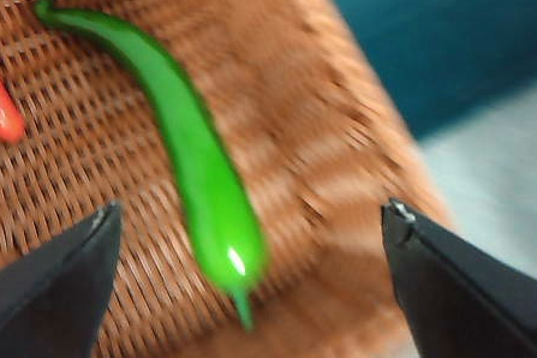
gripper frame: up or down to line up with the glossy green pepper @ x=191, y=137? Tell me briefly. The gripper should go down.
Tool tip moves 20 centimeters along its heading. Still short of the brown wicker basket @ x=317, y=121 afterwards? no
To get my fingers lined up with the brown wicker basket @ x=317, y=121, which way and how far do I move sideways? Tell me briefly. Looks like 2.9 centimeters right.
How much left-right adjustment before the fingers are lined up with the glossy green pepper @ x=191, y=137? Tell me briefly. It's 2.7 centimeters left.
